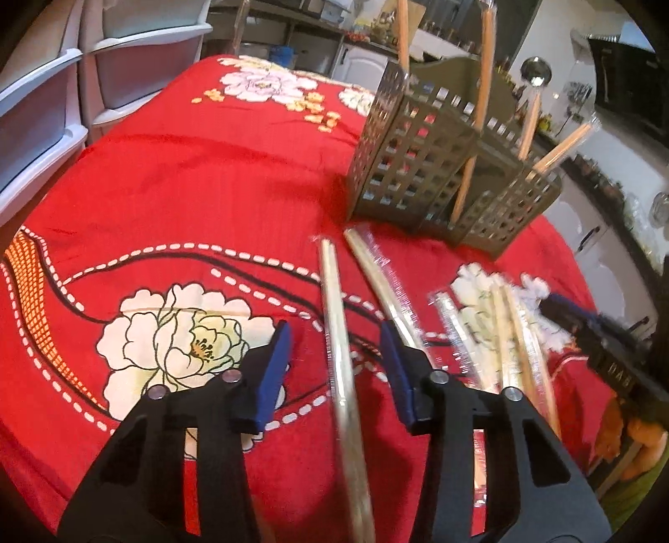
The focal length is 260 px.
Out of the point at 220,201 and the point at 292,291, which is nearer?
the point at 292,291

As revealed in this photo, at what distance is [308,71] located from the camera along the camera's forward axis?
132.2 cm

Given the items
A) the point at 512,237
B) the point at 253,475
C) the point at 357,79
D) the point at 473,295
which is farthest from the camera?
the point at 357,79

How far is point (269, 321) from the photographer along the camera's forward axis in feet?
0.418

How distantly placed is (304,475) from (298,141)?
0.276 metres

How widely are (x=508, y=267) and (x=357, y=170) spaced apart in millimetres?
191

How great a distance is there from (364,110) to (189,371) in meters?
0.425

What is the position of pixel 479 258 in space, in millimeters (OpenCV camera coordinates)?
(141, -8, 223)

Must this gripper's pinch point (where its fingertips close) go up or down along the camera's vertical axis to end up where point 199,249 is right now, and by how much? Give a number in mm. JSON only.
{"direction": "up", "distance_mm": 45}

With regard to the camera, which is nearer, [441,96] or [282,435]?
[282,435]

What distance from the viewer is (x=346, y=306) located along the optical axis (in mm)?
146

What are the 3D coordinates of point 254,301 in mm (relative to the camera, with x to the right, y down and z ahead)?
(-42, 19, 132)

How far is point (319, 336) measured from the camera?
0.131 metres

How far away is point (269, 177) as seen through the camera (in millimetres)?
195

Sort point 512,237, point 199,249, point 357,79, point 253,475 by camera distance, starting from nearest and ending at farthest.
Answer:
1. point 253,475
2. point 199,249
3. point 512,237
4. point 357,79

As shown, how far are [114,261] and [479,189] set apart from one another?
0.264m

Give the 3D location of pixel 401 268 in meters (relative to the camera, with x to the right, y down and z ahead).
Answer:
(0.047, 0.002, 0.176)

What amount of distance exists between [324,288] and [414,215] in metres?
0.104

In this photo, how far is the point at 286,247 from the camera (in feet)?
0.526

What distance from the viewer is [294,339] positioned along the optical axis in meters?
0.125

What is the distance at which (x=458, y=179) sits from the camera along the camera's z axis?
0.169m

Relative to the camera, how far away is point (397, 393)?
8.2 centimetres

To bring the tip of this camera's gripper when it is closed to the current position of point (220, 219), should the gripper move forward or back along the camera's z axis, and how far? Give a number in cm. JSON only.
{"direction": "forward", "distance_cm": 2.6}

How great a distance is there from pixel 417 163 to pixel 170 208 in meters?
0.173

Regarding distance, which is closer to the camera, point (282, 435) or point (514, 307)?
point (282, 435)

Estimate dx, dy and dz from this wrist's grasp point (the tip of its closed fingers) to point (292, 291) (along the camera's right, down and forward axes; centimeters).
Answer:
(-2.3, -2.1, 1.2)

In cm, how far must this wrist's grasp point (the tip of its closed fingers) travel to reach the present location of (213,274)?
7.3
